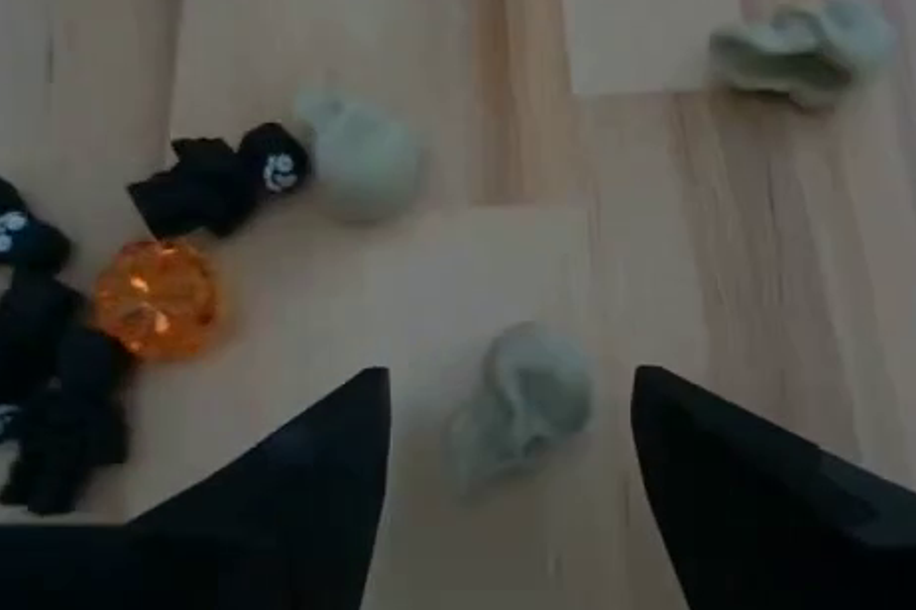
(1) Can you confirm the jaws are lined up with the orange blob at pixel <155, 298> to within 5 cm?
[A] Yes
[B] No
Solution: [B] No
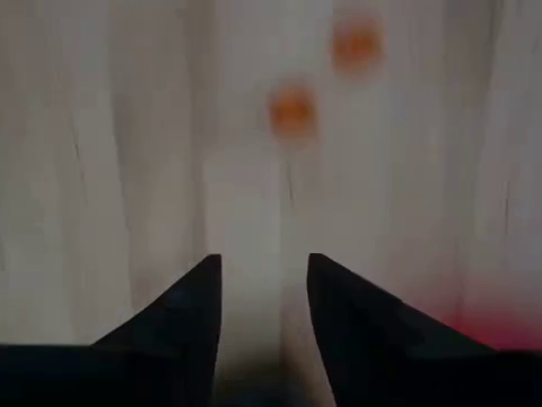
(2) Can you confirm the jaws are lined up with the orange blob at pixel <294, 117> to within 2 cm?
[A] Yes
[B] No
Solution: [B] No
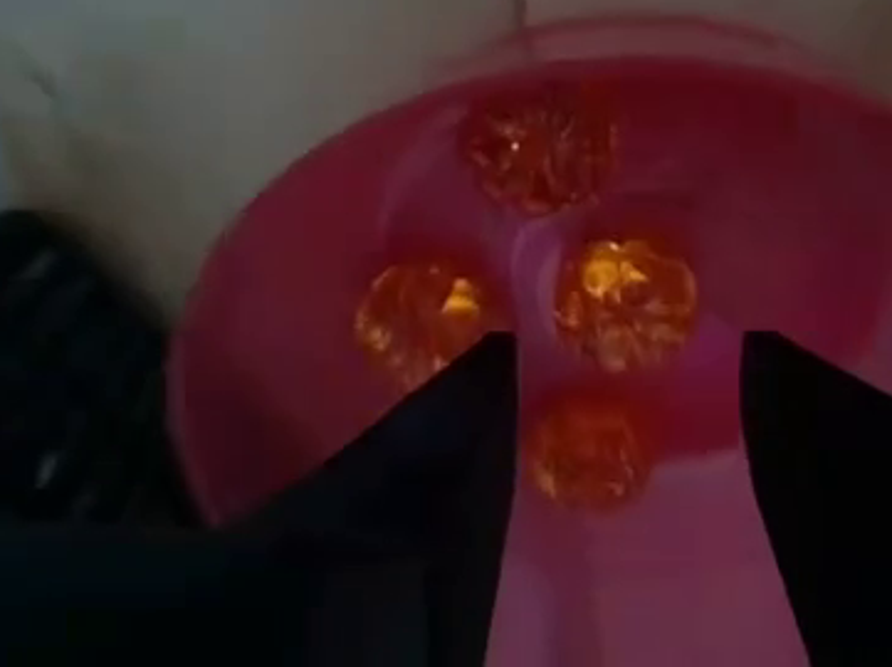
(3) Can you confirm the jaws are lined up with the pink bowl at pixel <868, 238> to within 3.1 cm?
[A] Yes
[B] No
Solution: [B] No
